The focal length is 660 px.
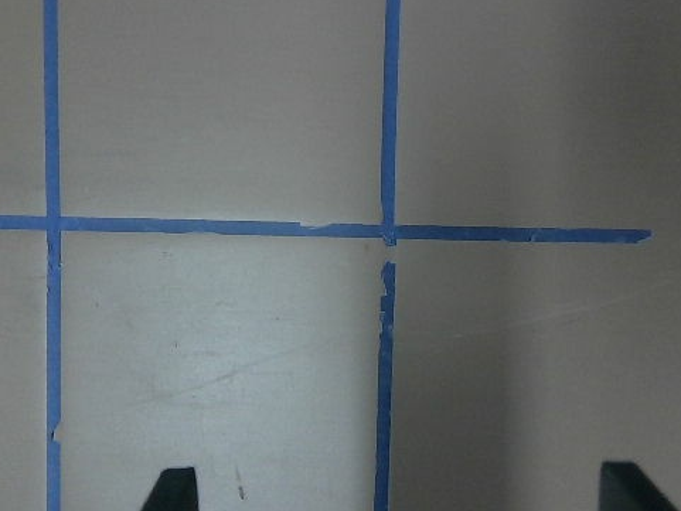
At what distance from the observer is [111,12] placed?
0.456m

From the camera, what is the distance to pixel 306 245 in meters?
0.468

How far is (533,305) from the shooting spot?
46.8cm

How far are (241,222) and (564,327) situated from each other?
9.52 inches

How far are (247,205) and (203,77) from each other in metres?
0.095

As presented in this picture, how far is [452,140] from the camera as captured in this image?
1.507 feet

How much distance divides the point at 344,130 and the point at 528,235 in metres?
0.150

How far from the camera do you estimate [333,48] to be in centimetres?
45.5

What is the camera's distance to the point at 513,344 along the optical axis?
18.55 inches

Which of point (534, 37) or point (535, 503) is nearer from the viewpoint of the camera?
point (534, 37)

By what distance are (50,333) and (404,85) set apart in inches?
12.20

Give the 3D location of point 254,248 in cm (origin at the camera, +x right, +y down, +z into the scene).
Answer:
(-6.2, -0.5, 46.9)

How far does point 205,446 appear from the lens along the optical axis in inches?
19.02

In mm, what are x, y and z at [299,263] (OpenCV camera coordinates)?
(-29, 6, 469)

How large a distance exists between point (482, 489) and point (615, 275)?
0.182m

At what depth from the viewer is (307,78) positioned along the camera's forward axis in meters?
0.458

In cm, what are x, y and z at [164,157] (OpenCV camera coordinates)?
(-12.4, -6.9, 46.5)

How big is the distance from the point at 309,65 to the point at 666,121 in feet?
0.825

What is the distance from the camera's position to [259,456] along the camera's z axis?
0.483m
